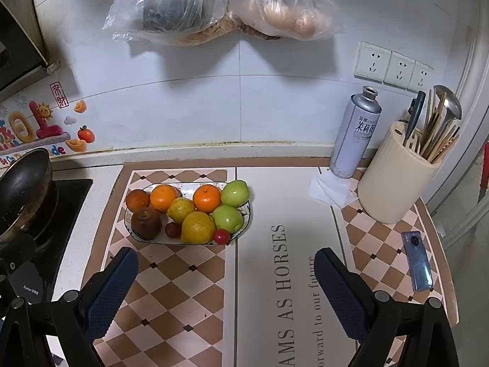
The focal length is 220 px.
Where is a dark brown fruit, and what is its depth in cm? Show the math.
Position in the image: (147, 222)
Opposite edges: (146, 207), (146, 240)
Apparent span = 240 − 207 = 33 px
Actual span ≈ 6.5 cm
Distance from the camera = focal length × actual span / apparent span = 220 × 6.5 / 33 = 43.3 cm
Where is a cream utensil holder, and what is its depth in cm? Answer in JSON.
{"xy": [399, 174], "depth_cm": 33.9}
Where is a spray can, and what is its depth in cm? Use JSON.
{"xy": [363, 110], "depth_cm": 37.8}
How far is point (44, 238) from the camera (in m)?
0.424
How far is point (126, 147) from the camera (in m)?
0.575
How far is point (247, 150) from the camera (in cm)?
57.1
